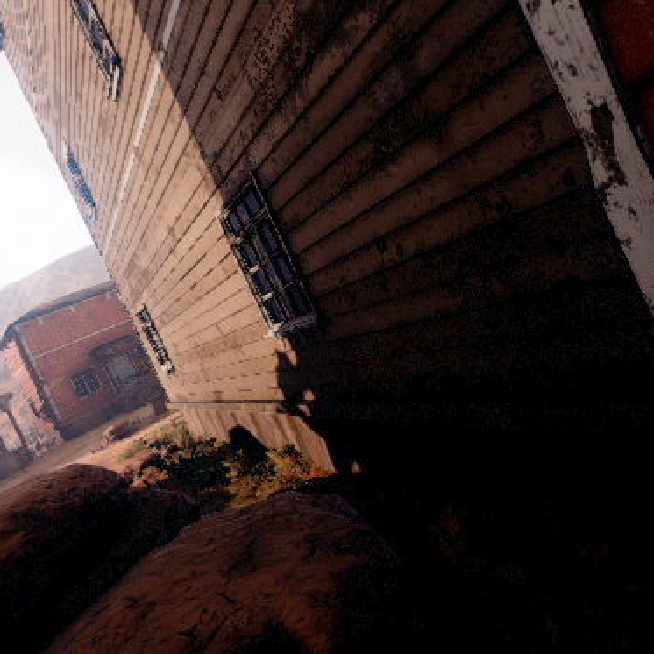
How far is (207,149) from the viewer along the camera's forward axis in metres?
5.75

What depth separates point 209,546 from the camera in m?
3.68

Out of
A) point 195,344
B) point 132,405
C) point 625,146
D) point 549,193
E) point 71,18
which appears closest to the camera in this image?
point 625,146

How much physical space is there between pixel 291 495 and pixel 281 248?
2262 mm

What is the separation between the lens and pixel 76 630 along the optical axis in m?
3.27

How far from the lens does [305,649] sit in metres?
2.62

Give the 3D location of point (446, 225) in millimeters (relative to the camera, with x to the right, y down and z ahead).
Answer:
(707, -608, 3235)

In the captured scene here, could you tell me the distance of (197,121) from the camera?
5688 millimetres

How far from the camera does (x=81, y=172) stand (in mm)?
12171

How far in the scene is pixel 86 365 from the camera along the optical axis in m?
33.5

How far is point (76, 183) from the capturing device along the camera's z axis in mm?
13046

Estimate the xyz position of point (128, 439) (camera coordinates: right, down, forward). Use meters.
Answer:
(-6.87, 3.81, 20.44)

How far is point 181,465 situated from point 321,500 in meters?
6.93

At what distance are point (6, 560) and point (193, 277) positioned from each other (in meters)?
5.15

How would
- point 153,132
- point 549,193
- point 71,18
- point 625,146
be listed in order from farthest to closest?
point 71,18
point 153,132
point 549,193
point 625,146

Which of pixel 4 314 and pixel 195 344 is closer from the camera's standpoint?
pixel 195 344

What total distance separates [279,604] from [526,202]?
230cm

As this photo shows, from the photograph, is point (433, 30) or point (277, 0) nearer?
point (433, 30)

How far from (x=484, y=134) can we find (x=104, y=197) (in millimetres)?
10136

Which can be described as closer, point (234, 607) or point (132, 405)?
point (234, 607)

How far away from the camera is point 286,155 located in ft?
14.6

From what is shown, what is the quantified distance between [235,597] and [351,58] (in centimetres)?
307

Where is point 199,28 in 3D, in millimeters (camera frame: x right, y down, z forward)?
(-1120, -2627, 4770)
